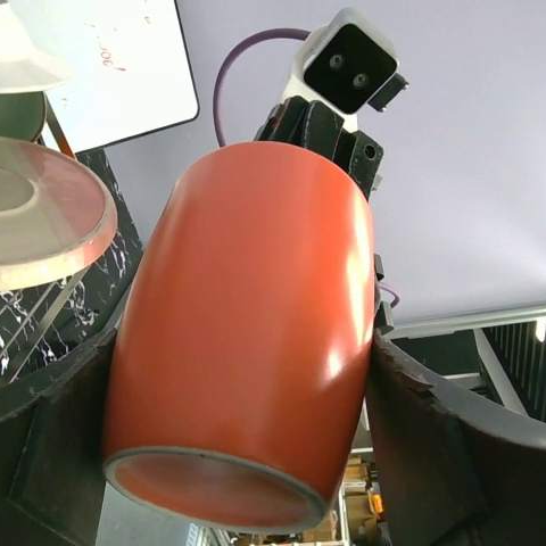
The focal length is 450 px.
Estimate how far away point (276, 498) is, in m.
0.118
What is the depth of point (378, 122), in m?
0.807
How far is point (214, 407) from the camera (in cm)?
9.9
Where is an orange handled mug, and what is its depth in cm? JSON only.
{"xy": [241, 353], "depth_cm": 10.4}
